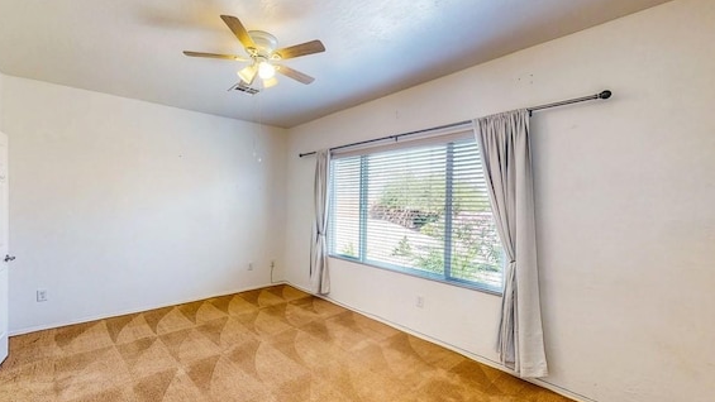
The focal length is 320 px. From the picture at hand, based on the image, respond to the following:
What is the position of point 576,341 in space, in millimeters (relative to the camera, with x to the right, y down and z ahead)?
(1575, 1025, 2367)

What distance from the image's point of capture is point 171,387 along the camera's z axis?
2.29 m

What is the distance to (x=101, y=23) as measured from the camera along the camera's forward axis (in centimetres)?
215

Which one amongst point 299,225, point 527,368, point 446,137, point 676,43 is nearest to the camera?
point 676,43

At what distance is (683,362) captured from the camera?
2.00 meters

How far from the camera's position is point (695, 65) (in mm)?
2001

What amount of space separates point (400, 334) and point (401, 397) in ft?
3.55

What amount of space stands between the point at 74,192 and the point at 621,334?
515 centimetres

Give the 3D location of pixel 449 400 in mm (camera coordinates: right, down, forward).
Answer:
(655, 1435, 2291)

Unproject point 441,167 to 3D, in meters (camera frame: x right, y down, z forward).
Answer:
(0.82, -0.33, 3.21)

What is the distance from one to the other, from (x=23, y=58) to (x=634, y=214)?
496 cm

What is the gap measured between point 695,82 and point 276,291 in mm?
4738

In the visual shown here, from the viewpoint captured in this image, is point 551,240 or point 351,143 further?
point 351,143

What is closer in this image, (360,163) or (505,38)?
(505,38)

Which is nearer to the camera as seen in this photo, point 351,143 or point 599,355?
point 599,355

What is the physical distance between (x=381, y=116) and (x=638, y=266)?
263 centimetres

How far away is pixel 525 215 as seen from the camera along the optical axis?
2.50 meters

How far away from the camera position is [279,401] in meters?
2.19

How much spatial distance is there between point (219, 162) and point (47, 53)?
2.13 metres

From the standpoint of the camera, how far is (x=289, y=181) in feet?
17.1

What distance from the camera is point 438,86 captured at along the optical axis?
3193 mm

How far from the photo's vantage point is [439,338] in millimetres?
3141

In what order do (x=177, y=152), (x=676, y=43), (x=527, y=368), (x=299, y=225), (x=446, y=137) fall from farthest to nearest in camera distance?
(x=299, y=225)
(x=177, y=152)
(x=446, y=137)
(x=527, y=368)
(x=676, y=43)
